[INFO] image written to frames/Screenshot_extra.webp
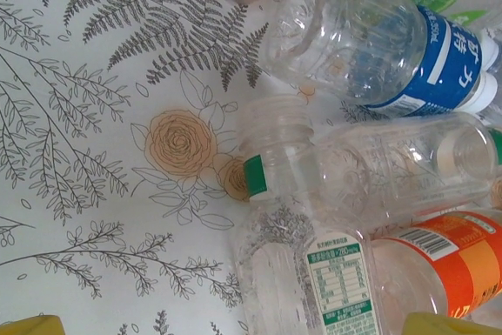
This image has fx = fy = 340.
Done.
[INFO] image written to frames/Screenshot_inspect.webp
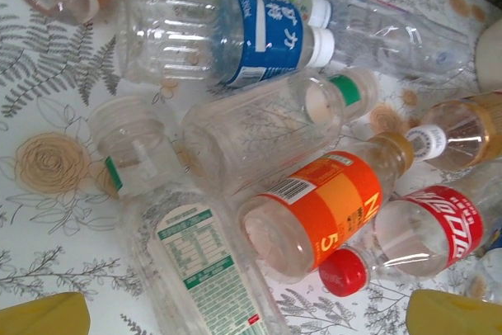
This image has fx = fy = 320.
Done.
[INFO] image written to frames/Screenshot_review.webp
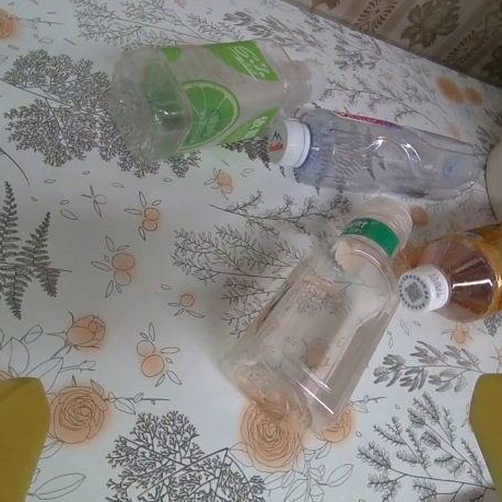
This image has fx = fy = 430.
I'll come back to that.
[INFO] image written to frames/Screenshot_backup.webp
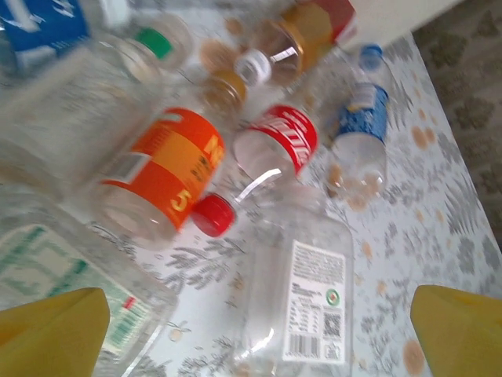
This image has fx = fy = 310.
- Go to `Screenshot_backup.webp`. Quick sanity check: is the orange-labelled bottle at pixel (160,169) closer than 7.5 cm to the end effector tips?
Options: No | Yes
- No
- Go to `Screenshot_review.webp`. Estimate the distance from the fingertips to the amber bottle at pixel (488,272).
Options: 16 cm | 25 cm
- 25 cm
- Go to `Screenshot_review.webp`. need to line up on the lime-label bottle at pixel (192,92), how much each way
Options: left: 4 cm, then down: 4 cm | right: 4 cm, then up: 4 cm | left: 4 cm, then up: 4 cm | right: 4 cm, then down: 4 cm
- left: 4 cm, then up: 4 cm
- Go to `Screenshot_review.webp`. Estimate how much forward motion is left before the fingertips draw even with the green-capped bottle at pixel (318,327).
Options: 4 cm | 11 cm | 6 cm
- 11 cm
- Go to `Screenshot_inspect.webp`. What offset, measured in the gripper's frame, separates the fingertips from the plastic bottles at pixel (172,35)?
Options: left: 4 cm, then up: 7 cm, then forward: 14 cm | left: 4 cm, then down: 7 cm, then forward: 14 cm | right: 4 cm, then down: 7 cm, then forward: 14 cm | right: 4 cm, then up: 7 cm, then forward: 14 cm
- left: 4 cm, then up: 7 cm, then forward: 14 cm
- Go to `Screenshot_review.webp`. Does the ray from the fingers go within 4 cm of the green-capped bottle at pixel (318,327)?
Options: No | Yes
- No
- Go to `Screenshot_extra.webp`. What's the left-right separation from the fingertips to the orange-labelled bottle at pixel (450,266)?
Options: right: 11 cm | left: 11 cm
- right: 11 cm
